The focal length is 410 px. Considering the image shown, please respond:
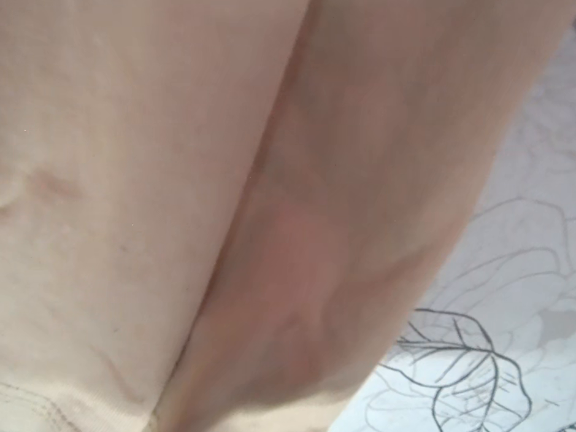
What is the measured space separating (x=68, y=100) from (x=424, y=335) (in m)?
0.107

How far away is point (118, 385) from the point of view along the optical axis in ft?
0.354

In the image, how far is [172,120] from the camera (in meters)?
0.085

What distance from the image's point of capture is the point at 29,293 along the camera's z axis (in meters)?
0.095

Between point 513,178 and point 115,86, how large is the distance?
0.300ft

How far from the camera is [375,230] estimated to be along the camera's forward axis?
100mm

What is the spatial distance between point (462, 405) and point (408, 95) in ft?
0.305

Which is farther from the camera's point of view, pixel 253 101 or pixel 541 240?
pixel 541 240

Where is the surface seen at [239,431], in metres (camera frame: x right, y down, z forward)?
(-0.014, 0.055, 0.109)

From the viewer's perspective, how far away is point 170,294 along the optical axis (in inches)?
3.93

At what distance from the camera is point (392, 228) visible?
100mm

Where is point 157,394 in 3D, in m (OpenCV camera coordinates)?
(-0.037, 0.047, 0.110)

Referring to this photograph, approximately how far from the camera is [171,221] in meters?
0.093

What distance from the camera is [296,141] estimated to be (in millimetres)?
93

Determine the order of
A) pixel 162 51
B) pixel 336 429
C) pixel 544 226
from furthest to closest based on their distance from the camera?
pixel 336 429, pixel 544 226, pixel 162 51

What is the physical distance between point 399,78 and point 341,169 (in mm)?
20

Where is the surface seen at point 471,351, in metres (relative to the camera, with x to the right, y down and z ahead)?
(0.052, 0.037, 0.124)

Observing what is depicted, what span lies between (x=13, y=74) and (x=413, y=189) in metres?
0.086

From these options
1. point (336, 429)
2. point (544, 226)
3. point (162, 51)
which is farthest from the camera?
point (336, 429)

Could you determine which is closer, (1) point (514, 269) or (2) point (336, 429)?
(1) point (514, 269)

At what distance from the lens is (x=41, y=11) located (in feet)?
0.248
